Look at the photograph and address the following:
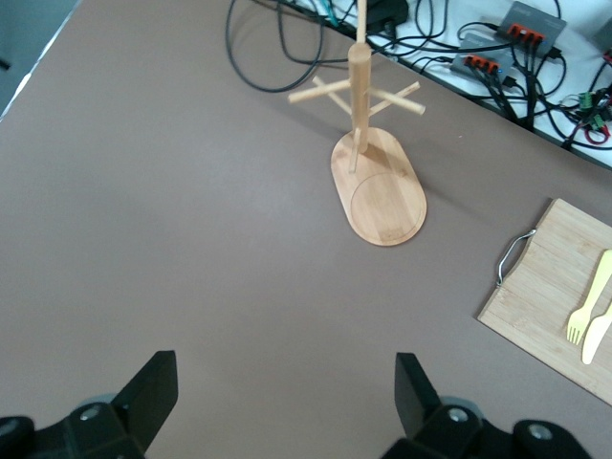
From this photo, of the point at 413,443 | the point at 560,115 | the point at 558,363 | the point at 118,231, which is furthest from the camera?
the point at 118,231

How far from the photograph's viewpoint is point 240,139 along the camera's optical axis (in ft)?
2.310

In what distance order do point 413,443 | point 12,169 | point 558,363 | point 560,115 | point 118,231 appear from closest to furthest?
point 413,443 < point 558,363 < point 560,115 < point 118,231 < point 12,169

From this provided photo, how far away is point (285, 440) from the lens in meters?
0.624

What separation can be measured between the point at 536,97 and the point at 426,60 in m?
0.199

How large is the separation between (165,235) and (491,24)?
2.346 ft

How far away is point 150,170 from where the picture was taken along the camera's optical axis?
72.0 cm

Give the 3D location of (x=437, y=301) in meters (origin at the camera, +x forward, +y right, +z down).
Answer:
(0.621, 0.216, 0.114)

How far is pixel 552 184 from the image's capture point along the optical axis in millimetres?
618

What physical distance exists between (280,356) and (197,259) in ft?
0.759

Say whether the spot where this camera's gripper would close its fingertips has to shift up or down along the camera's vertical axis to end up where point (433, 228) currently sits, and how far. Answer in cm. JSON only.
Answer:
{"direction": "up", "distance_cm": 7.2}

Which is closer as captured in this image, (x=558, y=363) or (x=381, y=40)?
(x=558, y=363)

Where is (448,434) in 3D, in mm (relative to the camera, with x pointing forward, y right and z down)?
(97, 36, 53)

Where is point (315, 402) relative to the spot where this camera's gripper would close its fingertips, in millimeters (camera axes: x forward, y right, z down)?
(462, 21, 223)

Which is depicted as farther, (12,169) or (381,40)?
(12,169)

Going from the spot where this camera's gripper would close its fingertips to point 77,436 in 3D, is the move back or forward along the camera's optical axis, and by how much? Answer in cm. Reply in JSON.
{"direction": "back", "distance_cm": 6.8}

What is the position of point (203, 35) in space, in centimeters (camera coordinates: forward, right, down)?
(74.2, -21.3, -39.9)

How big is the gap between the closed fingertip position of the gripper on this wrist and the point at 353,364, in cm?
49.6

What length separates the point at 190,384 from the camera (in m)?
0.657

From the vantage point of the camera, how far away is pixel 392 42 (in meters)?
0.692

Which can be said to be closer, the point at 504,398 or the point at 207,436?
the point at 504,398

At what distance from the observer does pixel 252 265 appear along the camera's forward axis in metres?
0.670

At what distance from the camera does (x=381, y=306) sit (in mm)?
632

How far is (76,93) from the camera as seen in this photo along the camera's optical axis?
764 mm

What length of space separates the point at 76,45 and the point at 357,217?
2.295 ft

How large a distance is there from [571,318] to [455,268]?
0.185 m

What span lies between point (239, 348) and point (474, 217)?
0.467 m
